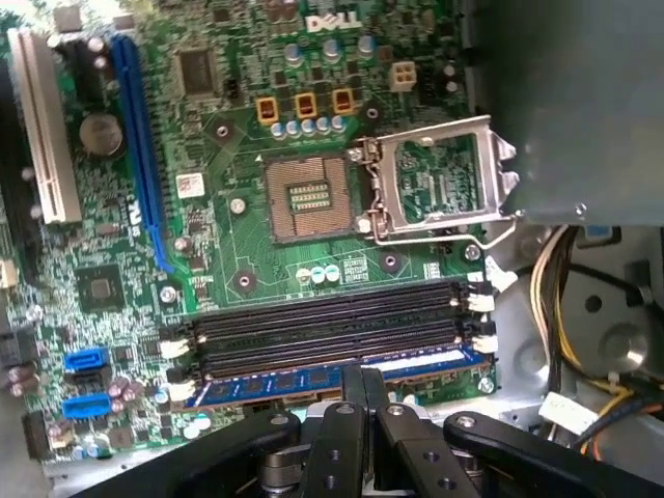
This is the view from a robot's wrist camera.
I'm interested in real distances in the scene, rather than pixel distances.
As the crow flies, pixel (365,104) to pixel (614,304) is 17.9 cm.
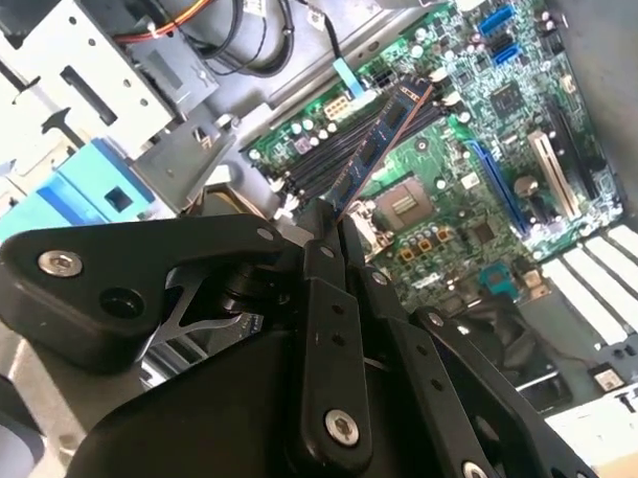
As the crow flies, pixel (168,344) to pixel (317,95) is 21.7 cm.
